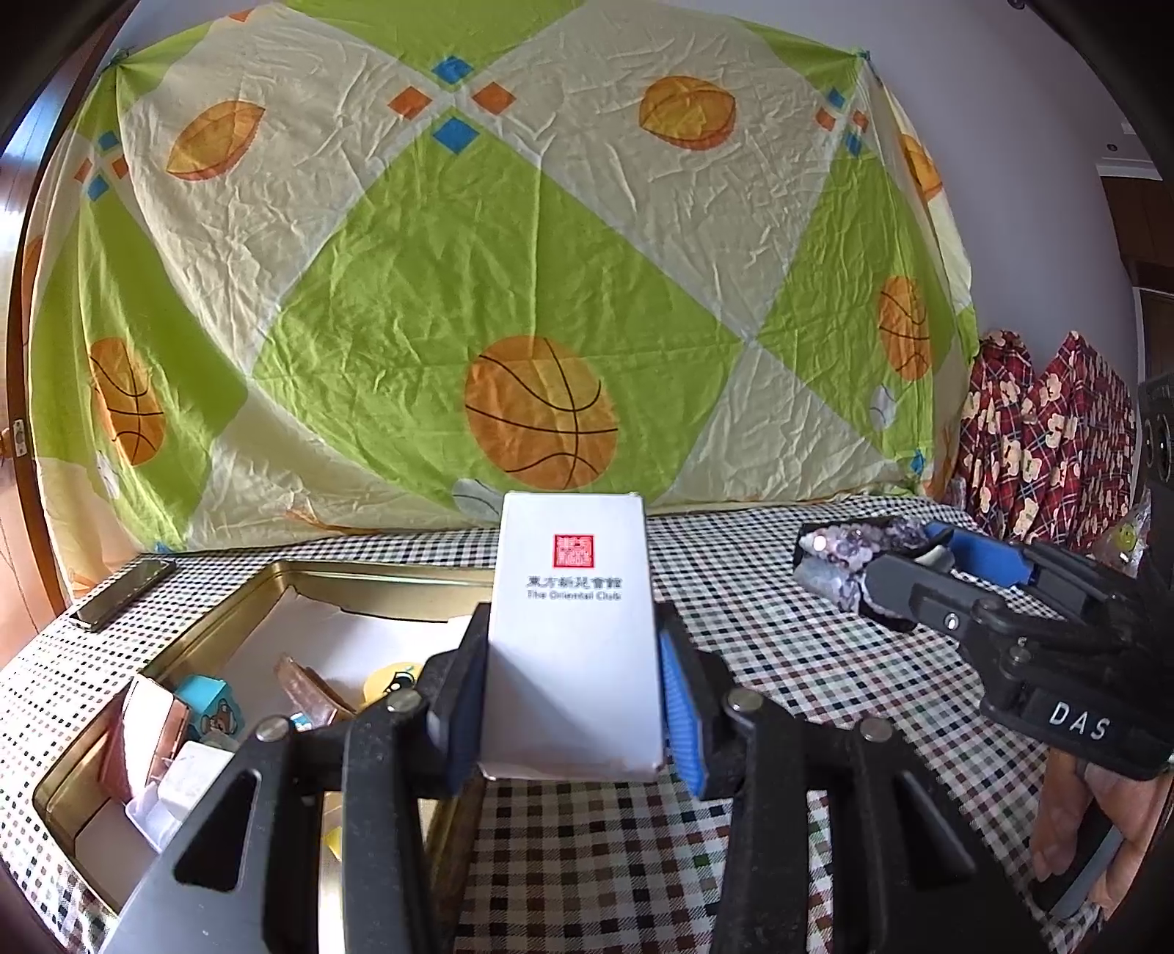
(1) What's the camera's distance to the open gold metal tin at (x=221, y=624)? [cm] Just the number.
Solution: 21.5
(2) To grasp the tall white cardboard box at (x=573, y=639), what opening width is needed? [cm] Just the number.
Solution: 4.0
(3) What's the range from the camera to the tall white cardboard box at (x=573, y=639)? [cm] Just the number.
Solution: 10.1
